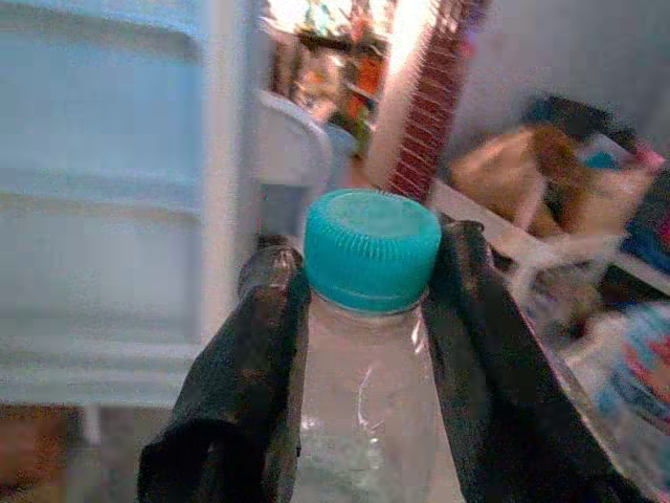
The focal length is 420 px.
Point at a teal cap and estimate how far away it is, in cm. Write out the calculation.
Pixel: (371, 249)
Edges: (305, 236), (433, 268)
Apparent span = sqrt((433 - 305)**2 + (268 - 236)**2) = 132 px
Actual span ~ 2.7 cm
Distance = focal length * actual span / apparent span = 420 * 2.7 / 132 = 8.6 cm
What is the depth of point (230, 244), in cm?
49.3
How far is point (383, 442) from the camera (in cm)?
11.7
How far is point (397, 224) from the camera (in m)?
0.088
